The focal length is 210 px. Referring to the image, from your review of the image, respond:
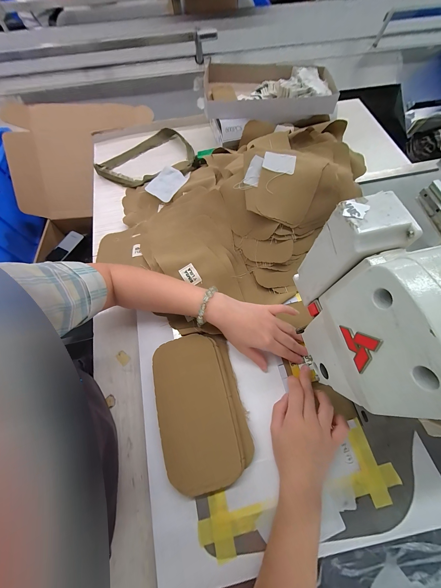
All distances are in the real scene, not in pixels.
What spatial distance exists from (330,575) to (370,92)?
1.56 meters

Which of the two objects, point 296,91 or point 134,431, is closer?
point 134,431

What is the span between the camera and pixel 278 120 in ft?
1.79

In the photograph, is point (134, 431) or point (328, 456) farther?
point (134, 431)

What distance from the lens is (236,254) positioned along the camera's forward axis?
1.368 ft

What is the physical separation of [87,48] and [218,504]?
4.313ft

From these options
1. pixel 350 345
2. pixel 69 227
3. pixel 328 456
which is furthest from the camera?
pixel 69 227

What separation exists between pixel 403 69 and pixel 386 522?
1.59 metres

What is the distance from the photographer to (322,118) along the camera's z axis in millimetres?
542

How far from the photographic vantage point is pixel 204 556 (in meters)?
0.27

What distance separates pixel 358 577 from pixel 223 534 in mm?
189

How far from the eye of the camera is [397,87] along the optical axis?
0.93 m

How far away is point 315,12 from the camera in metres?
1.08

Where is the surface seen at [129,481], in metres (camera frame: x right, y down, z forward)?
(-0.134, 0.275, 0.315)

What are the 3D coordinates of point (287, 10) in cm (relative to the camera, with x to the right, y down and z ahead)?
(32.4, -138.0, 104.6)

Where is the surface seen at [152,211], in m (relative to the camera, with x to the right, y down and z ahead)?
(-0.150, -0.181, 0.472)

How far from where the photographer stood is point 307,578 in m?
0.23

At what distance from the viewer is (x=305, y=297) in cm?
25.3

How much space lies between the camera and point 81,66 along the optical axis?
2.584 feet

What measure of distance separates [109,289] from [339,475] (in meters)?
0.43

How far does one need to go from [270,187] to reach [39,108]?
0.77 metres

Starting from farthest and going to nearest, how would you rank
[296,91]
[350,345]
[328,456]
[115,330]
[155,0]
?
[155,0]
[296,91]
[115,330]
[328,456]
[350,345]
